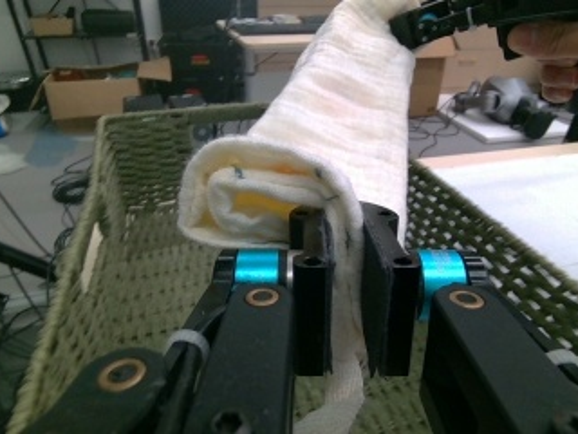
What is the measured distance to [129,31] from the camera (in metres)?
2.665

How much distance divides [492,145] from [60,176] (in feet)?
7.783

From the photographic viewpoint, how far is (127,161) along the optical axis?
0.428 metres

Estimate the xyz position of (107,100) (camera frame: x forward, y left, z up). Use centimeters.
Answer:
(234.2, 107.1, 68.9)

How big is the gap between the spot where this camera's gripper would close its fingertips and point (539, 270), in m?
0.167

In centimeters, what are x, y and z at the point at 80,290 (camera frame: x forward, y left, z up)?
(23.0, 12.1, -4.2)

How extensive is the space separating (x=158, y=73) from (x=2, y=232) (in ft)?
4.329

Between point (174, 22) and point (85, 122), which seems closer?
point (85, 122)

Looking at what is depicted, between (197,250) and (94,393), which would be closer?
(94,393)

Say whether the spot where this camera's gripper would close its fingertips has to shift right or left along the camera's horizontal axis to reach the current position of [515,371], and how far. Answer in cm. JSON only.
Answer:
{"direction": "right", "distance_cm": 1.7}

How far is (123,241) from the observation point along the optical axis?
0.409 meters

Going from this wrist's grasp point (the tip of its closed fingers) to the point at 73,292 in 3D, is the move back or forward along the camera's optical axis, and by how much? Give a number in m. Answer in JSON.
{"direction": "forward", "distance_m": 0.106}

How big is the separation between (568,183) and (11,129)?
2882 millimetres

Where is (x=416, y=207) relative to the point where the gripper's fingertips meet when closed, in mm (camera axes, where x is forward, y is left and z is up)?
(205, -91, 16)

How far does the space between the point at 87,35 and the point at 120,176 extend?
2689mm

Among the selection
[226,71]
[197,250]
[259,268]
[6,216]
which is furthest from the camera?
[226,71]

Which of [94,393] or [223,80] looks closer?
[94,393]

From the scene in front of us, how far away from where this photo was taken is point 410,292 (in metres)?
0.076

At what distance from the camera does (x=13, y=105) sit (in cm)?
262.4

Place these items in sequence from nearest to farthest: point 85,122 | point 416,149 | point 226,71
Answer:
point 416,149 → point 85,122 → point 226,71

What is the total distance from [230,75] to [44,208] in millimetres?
1487

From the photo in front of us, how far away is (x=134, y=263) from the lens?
387 millimetres

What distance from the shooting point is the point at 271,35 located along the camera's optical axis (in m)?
1.580

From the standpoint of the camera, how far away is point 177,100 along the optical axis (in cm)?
185.3

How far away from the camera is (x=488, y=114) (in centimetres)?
250.9

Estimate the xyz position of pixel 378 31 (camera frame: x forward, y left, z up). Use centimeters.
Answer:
(26.7, -6.2, 12.7)

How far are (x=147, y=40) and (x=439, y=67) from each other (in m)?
1.966
